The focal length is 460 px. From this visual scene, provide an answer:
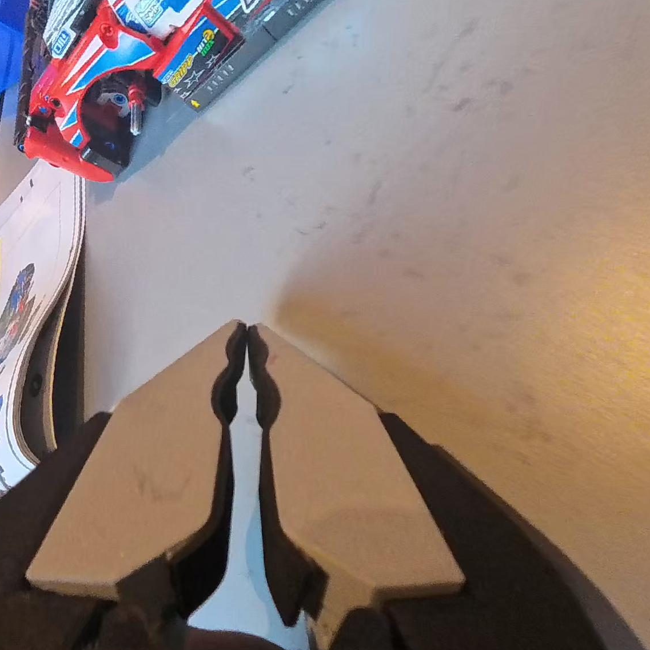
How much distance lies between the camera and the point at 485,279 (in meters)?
0.119

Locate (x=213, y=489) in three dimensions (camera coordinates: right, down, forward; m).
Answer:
(-0.020, 0.028, 0.073)

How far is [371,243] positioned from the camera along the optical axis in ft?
0.461

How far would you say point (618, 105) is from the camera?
0.113m

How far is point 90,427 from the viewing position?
0.271 feet

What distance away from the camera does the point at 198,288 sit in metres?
0.185

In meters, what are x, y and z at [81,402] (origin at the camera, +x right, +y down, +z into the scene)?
(-0.131, 0.042, 0.223)

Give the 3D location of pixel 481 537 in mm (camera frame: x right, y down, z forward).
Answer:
(23, 33, 73)

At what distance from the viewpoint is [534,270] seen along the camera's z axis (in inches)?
4.46

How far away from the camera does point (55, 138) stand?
0.227m

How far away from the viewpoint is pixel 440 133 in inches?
5.39

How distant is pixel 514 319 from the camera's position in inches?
4.43
